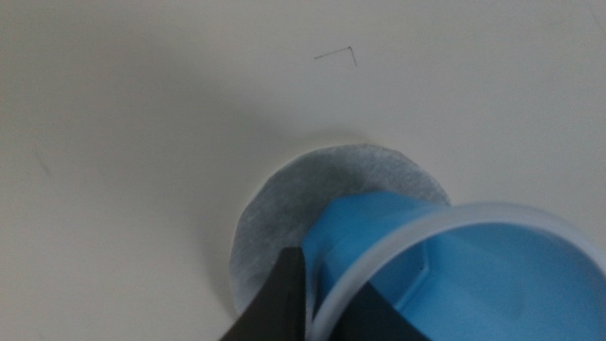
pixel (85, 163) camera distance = 14.1 centimeters
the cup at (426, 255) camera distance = 16.0 centimeters
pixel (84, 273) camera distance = 14.3 centimeters
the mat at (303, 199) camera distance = 14.5 centimeters
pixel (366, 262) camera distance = 14.9 centimeters
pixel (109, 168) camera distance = 14.3 centimeters
